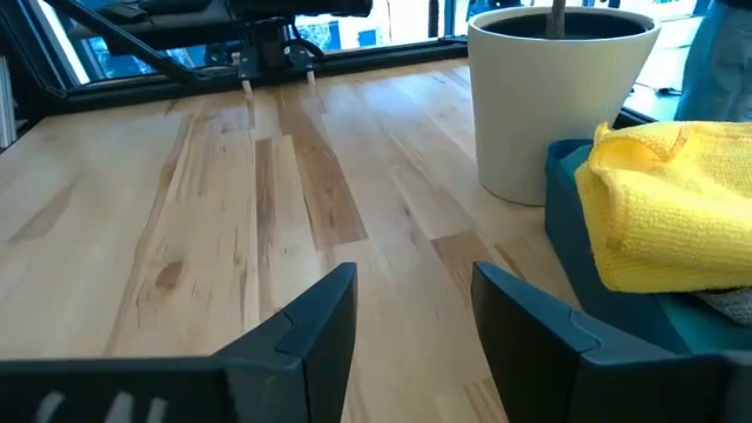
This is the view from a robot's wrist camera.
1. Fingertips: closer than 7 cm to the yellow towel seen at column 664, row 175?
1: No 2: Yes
1: No
